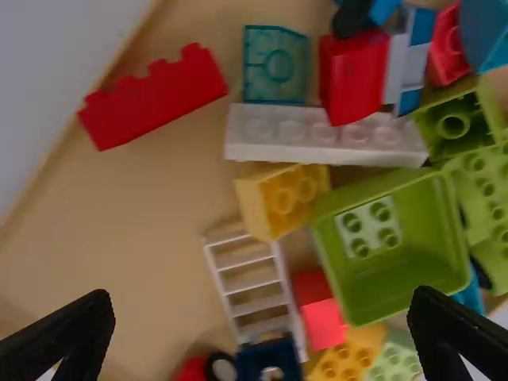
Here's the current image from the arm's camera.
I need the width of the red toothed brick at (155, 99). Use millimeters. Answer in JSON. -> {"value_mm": 22}
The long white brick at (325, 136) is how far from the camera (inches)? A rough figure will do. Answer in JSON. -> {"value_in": 6}
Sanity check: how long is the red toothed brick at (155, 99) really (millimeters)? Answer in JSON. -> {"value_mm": 66}
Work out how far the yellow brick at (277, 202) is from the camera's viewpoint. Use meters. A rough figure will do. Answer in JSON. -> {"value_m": 0.15}
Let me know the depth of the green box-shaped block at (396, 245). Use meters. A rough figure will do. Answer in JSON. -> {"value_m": 0.17}
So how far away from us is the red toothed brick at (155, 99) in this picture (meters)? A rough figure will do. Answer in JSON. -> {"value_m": 0.13}
